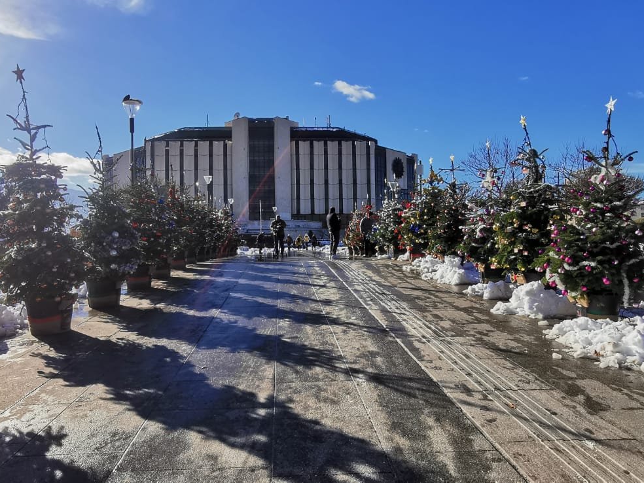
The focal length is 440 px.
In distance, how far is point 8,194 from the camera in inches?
233

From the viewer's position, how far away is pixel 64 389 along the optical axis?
152 inches

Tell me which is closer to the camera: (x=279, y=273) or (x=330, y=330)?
(x=330, y=330)

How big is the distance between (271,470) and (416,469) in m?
0.84

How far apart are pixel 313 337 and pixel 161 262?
6.88 meters

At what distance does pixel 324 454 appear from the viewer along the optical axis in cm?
275

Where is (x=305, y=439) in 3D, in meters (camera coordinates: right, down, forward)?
(-0.12, 1.31, 2.95)

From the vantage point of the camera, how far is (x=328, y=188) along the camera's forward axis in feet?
250

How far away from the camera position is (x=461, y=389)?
387 centimetres

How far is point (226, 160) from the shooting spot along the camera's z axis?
7314cm

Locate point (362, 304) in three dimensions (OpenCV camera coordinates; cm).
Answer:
(72, 112, 805)

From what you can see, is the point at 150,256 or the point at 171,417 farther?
the point at 150,256

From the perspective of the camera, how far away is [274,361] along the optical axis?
4.67 meters

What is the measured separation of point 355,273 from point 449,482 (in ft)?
35.7

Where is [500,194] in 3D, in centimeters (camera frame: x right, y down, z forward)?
(365, -96, 936)

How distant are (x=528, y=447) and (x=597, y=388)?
1.48m

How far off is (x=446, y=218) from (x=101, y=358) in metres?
8.51

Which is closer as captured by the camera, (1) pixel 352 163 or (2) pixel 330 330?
(2) pixel 330 330

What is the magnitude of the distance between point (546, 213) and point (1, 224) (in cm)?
842

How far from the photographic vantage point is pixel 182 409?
11.2ft

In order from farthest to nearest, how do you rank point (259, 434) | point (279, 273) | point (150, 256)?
point (279, 273), point (150, 256), point (259, 434)

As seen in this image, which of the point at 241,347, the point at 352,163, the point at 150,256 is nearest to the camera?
the point at 241,347

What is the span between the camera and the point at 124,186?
1024 centimetres
